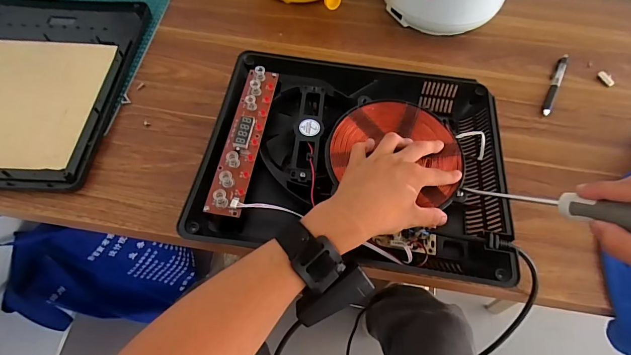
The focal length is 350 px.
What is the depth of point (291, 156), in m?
0.410
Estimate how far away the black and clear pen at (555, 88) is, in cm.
54.6
